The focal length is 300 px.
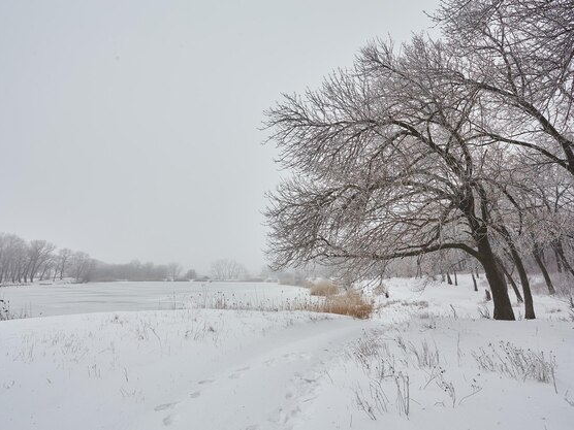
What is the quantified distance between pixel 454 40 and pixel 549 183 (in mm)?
8365

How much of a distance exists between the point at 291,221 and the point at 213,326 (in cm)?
371

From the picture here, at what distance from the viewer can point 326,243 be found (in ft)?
30.9

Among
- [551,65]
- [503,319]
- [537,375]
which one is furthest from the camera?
[503,319]

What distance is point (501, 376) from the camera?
3.72 metres

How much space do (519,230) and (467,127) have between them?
3.45m

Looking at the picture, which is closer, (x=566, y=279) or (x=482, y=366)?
(x=482, y=366)

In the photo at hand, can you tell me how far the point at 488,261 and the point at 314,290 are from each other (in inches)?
814

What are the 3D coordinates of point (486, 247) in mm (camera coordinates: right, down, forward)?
(5996, 990, 8956)

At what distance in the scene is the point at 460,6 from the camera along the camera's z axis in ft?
15.5

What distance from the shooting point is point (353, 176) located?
7.73 m

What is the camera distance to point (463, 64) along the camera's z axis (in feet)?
21.1

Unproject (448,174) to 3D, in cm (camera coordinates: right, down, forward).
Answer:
(419, -104, 774)

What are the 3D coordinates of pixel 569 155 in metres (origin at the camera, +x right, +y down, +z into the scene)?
(6.10, -1.29, 6.44)

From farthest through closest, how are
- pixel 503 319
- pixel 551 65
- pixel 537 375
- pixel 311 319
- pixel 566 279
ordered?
pixel 566 279 → pixel 311 319 → pixel 503 319 → pixel 551 65 → pixel 537 375

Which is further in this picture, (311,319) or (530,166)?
(311,319)

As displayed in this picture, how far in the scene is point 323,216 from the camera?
858 centimetres

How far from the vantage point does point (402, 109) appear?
7.12 meters

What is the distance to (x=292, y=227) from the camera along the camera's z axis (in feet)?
29.4

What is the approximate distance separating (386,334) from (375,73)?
22.3 feet

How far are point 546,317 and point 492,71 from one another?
11439 mm

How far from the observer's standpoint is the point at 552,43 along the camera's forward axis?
426 cm

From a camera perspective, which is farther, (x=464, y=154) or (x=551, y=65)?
(x=464, y=154)
